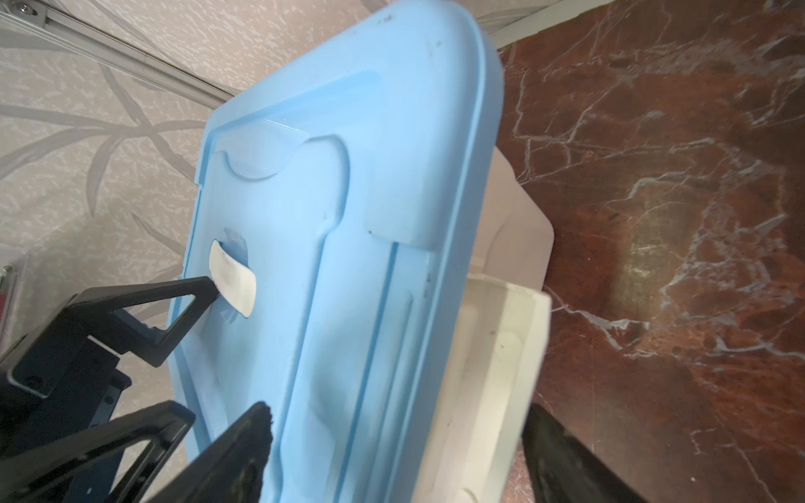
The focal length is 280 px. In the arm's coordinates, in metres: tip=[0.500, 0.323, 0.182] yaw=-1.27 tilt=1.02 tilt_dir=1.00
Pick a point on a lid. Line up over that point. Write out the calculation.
Lid: at (348, 218)
Spot straight below the gripper: (388, 415)
Error right in the picture ≈ -0.002 m
Error up in the picture ≈ 0.061 m
Picture right, in the arm's axes = (cos(yaw), sin(yaw)) = (cos(-1.27), sin(-1.27)) = (0.296, -0.955)
Picture up, in the arm's axes = (-sin(yaw), cos(yaw)) = (0.955, 0.296)
Move = error right · picture right + error up · picture up = -0.002 · (0.296, -0.955) + 0.061 · (0.955, 0.296) = (0.058, 0.020) m
Target = tip + move = (0.500, 0.323) + (0.058, 0.020) = (0.558, 0.343) m
Distance to move = √(0.058² + 0.020²) = 0.061 m
Lined up to begin with (within 0.02 m)? 0.061 ≥ 0.02, so no
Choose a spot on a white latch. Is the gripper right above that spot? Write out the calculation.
White latch: at (234, 281)
Spot straight below the gripper: (388, 415)
Error right in the picture ≈ -0.111 m
Error up in the picture ≈ 0.052 m
Picture right, in the arm's axes = (cos(yaw), sin(yaw)) = (cos(-1.27), sin(-1.27)) = (0.296, -0.955)
Picture up, in the arm's axes = (-sin(yaw), cos(yaw)) = (0.955, 0.296)
Move = error right · picture right + error up · picture up = -0.111 · (0.296, -0.955) + 0.052 · (0.955, 0.296) = (0.017, 0.121) m
Target = tip + move = (0.500, 0.323) + (0.017, 0.121) = (0.517, 0.444) m
Distance to move = √(0.017² + 0.121²) = 0.122 m
Lined up (within 0.02 m)? 0.122 ≥ 0.02, so no
